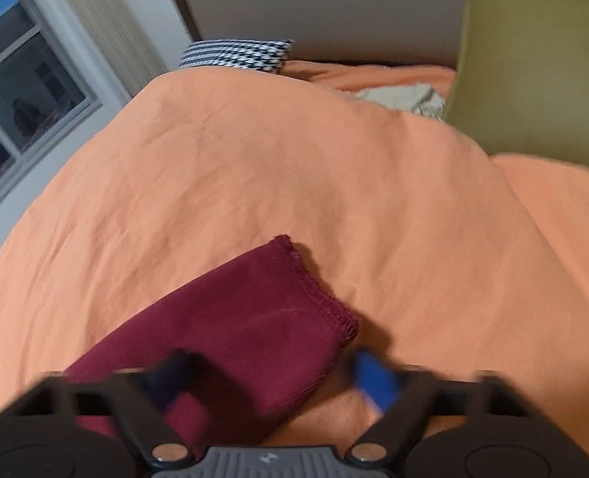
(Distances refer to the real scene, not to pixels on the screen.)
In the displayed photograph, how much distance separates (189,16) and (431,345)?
133.8cm

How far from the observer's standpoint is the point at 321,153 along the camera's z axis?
0.230m

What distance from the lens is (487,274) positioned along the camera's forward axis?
14.9 centimetres

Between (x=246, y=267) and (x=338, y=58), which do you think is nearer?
(x=246, y=267)

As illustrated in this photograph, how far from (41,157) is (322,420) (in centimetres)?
242.7

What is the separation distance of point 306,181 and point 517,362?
160 mm

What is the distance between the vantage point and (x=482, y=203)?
0.589 feet

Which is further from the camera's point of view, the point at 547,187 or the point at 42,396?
the point at 547,187

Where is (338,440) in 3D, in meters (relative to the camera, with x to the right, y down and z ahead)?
(0.019, 0.078, 0.116)

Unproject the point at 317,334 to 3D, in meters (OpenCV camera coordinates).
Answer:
(0.010, 0.039, 0.135)

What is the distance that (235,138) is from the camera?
25.1 centimetres

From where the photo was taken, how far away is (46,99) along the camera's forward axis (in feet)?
6.913

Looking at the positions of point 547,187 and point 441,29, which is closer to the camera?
point 547,187

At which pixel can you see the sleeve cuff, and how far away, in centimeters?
[312, 293], 14.8 centimeters

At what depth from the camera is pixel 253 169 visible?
22.9 cm

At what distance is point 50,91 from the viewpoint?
2.103 m

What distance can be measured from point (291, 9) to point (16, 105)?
102.29 inches

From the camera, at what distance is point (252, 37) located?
2.957 ft
